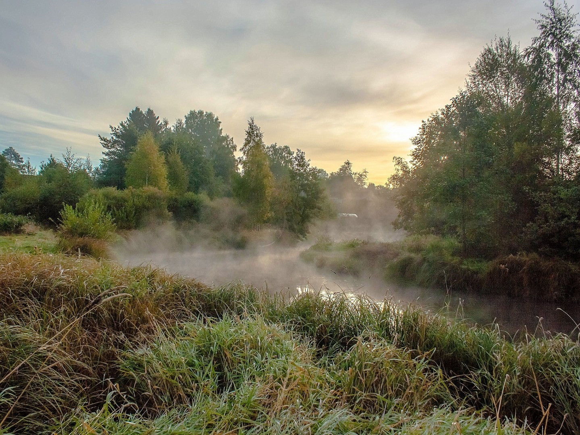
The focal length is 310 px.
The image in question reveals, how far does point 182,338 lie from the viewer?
10.9ft

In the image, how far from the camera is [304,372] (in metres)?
2.57

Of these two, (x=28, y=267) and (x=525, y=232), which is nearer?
(x=28, y=267)

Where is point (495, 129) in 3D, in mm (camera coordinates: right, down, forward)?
(7330, -3149, 11156)

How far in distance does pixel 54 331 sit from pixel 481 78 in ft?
58.1

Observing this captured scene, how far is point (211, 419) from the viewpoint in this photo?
211cm

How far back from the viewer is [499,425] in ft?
6.11

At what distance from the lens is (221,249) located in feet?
55.8

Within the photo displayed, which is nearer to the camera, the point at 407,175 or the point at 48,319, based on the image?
the point at 48,319

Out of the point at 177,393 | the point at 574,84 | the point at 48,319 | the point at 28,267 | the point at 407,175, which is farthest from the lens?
the point at 407,175

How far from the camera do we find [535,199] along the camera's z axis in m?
9.28

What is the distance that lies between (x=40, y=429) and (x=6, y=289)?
255 cm

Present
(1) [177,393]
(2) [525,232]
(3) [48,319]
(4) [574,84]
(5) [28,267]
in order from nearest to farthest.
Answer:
(1) [177,393] → (3) [48,319] → (5) [28,267] → (2) [525,232] → (4) [574,84]

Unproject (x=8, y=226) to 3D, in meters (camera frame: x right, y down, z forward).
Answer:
(-10.38, 0.32, 11.55)

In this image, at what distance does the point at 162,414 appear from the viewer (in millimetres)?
2447

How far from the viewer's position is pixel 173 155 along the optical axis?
2514 cm

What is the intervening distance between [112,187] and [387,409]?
1718 centimetres

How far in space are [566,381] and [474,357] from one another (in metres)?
0.75

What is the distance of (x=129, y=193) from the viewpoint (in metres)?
15.4

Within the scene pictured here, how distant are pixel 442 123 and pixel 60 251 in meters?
14.6

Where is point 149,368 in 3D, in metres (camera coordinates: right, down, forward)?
(-1.25, 1.34, 2.79)

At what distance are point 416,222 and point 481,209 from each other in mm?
3379

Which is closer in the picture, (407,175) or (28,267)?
(28,267)
